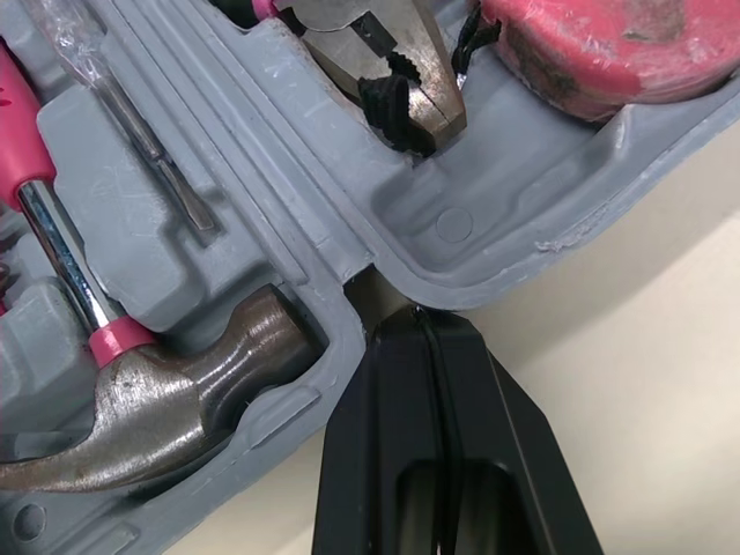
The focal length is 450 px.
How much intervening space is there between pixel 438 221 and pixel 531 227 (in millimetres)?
19

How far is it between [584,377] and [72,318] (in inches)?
4.37

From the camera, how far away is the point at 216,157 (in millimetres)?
98

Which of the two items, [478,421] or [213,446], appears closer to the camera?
[478,421]

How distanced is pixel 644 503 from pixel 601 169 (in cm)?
6.6

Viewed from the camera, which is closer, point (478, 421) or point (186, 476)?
point (478, 421)

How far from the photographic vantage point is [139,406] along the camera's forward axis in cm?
8.9

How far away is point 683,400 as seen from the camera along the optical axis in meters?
0.091

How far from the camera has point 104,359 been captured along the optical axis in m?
0.094

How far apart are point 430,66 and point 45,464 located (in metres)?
0.113

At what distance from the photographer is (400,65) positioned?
0.096 meters

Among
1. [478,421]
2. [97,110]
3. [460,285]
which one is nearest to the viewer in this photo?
[478,421]

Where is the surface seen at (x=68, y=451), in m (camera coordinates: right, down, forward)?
(-0.061, 0.034, 0.090)

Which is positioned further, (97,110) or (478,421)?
(97,110)

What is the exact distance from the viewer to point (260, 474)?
0.277 ft

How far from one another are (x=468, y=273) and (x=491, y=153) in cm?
3.0

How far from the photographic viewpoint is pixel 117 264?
10.0 cm

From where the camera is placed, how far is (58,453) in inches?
3.59

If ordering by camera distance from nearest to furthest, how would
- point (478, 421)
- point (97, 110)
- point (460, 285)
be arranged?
point (478, 421)
point (460, 285)
point (97, 110)

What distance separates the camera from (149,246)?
100 mm

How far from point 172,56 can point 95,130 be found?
26 millimetres

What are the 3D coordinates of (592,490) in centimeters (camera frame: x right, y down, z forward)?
(4.4, 4.2, 9.0)

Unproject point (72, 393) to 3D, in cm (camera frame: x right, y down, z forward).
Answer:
(-6.5, 2.5, 9.8)
